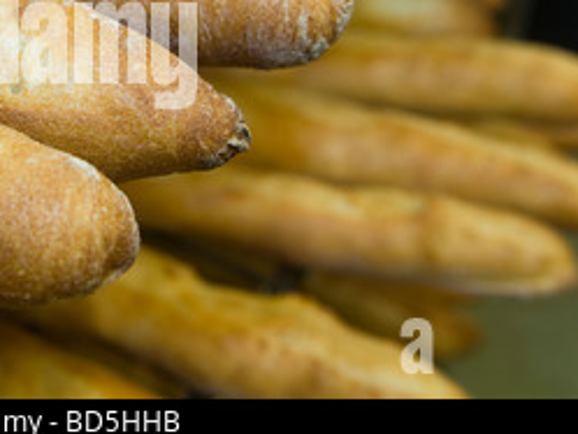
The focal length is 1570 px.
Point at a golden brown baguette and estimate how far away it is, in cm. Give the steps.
Location: (358, 230)
Endpoints: (121, 184), (576, 263)
Size in pixels = sqrt((576 - 121)**2 + (263 - 184)**2) = 462 px
True size ~ 28.0 cm
Distance from the camera = focal length * true size / size in pixels = 1570 * 28.0 / 462 = 95.2 cm
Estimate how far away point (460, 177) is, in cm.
99.5
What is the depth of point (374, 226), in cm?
94.0
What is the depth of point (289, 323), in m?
0.877
